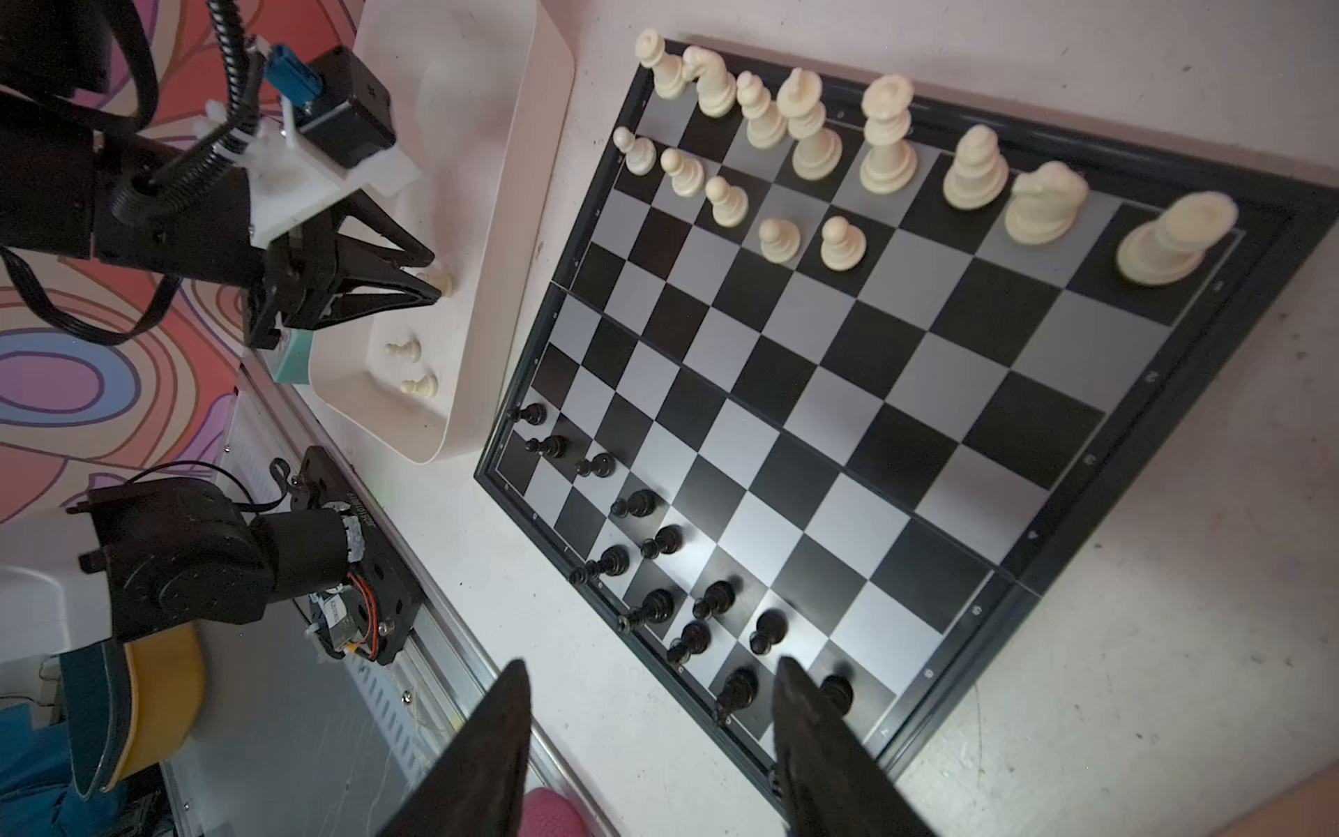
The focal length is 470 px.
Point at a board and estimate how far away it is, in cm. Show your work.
Location: (869, 405)
Edges: (607, 148), (1094, 527)
Span in the image = sqrt((1094 - 607)^2 + (527 - 148)^2) = 617 px
Actual span ≈ 24.9 cm
Distance from the camera = focal length * actual span / span in the image = 470 * 24.9 / 617 = 19.0 cm
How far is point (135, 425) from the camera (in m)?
0.510
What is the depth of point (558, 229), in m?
0.293
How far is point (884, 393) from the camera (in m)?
0.175
